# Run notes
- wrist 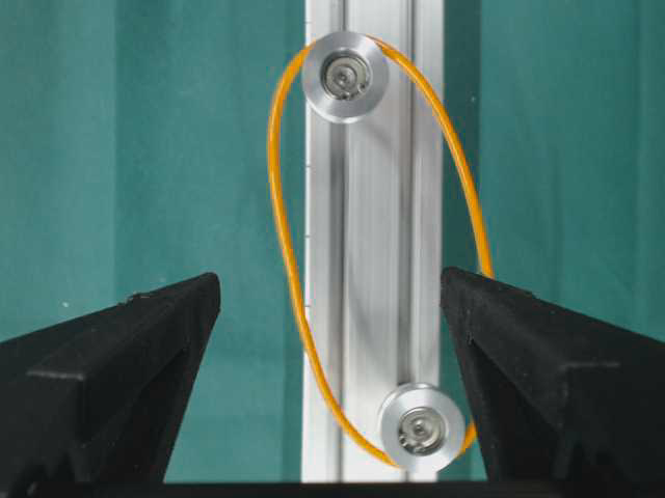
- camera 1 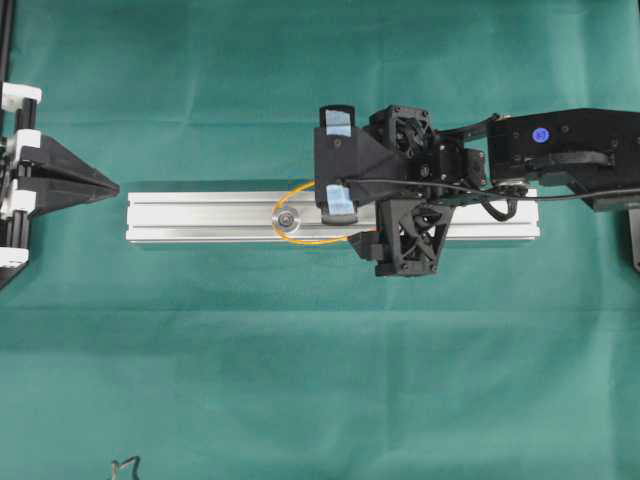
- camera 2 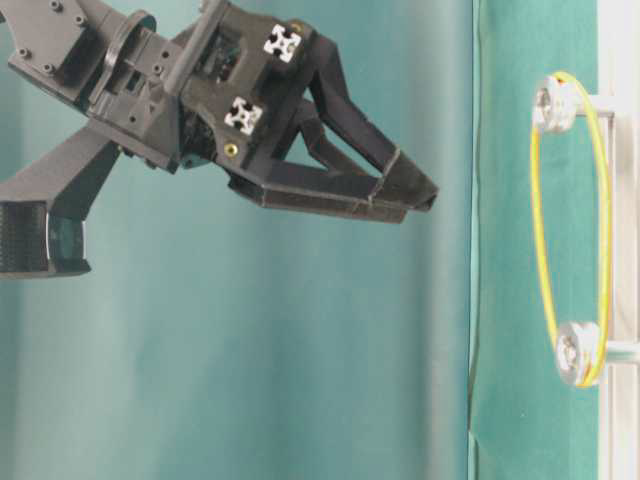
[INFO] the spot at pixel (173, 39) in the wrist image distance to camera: 31.6 centimeters.
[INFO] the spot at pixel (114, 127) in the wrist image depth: 31.8 centimeters.
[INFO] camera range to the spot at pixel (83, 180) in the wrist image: 31.8 centimeters.
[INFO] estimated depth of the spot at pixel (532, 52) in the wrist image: 32.2 centimeters.
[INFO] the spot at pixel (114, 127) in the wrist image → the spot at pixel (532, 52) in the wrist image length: 20.1 centimeters.
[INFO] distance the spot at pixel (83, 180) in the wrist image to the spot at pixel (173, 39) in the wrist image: 7.8 centimeters.
